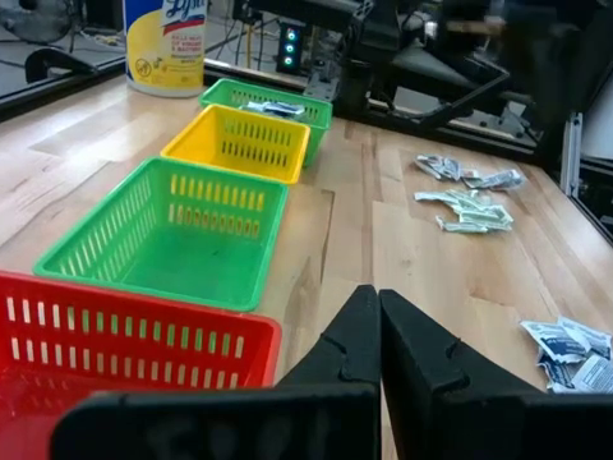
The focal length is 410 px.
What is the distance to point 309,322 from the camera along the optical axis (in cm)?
33.0

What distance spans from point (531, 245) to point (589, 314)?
11.4 cm

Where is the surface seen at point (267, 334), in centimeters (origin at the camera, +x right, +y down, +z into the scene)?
(-2.0, 5.5, 22.0)

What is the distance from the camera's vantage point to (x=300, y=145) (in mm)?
457

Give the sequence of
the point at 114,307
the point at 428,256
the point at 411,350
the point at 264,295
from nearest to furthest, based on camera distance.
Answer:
the point at 411,350
the point at 114,307
the point at 264,295
the point at 428,256

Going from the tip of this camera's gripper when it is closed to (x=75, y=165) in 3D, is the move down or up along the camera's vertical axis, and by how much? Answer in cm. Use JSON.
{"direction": "up", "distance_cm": 8.8}

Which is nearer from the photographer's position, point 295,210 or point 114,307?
point 114,307

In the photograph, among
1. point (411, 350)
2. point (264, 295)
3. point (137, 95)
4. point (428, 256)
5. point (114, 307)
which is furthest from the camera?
point (137, 95)

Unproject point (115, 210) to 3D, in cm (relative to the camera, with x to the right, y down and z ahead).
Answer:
(-13.4, -1.4, 30.6)

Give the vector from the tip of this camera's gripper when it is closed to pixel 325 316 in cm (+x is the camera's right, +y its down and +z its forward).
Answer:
(-0.4, 5.0, 23.0)

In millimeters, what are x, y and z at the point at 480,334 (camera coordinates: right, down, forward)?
(154, 92, 351)

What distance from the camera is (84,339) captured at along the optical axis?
0.764 ft

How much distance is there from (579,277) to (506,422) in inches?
19.88

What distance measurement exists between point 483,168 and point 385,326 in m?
0.670

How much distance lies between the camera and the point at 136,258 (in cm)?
34.4

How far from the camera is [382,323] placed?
8.5cm

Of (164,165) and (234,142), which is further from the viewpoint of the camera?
(234,142)

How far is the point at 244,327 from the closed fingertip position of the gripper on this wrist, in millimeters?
129

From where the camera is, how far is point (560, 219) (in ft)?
1.835

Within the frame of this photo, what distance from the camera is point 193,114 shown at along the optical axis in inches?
24.08

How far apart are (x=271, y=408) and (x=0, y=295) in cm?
24.3

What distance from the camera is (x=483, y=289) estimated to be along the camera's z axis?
403mm

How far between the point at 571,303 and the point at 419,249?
0.166m

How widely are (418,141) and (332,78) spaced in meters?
0.186

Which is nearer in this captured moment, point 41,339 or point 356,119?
point 41,339

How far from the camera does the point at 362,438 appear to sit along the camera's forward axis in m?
0.037

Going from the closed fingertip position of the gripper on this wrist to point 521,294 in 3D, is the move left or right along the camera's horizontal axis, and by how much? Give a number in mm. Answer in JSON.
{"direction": "right", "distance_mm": 202}
